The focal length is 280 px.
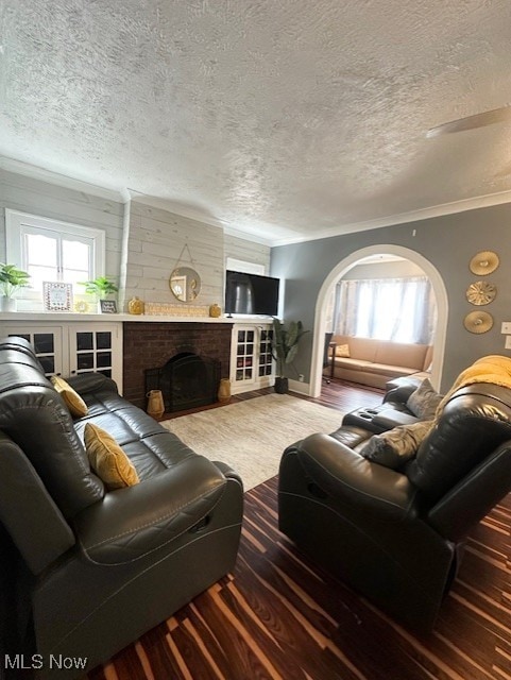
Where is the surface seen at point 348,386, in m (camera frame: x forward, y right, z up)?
(5.30, 1.80, -0.89)

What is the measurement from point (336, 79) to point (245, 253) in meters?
3.20

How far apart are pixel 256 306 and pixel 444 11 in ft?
11.4

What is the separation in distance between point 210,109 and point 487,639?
302 centimetres

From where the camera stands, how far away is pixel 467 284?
2.99 metres

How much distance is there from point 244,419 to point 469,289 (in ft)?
9.49

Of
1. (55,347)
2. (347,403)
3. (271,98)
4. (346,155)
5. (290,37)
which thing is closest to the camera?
(290,37)

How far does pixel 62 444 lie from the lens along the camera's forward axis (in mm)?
845

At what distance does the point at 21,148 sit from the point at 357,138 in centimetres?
272

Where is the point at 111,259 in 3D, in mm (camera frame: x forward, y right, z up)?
(3219, -1690, 938)

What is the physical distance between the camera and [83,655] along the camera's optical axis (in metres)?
0.93

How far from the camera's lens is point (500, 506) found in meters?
2.10

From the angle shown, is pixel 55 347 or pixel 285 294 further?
pixel 285 294

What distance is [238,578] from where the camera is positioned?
137 cm

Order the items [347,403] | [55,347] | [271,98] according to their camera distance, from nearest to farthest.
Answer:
[271,98] < [55,347] < [347,403]

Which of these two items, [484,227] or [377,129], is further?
[484,227]

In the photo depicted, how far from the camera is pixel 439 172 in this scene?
7.78 ft

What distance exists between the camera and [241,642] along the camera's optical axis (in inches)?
43.5

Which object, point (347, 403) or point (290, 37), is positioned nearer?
point (290, 37)

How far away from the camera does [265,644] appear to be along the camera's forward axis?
1.10 m

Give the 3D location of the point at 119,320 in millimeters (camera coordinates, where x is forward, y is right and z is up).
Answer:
(2949, -1457, 211)

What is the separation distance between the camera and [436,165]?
7.38ft

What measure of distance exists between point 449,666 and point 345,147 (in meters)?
2.86
